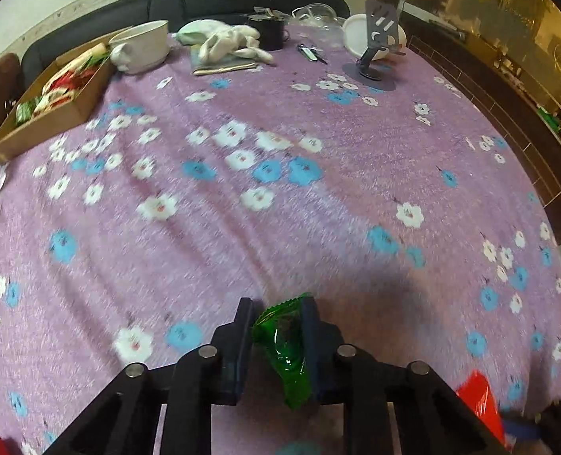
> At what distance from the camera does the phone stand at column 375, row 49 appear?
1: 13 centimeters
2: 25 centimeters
2
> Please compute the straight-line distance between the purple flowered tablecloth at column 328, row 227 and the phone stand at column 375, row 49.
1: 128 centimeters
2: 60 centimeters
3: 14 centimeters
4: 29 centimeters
4
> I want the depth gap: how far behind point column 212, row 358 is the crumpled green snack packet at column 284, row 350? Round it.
3 centimeters
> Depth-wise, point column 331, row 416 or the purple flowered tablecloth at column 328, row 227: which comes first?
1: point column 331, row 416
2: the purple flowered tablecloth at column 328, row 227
1
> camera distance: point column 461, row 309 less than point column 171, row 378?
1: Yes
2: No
2
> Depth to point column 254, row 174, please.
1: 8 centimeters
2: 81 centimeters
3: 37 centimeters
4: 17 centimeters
4
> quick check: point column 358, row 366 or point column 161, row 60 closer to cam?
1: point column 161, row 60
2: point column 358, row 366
2
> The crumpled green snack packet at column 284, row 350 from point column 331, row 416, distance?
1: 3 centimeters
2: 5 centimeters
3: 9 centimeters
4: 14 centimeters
2
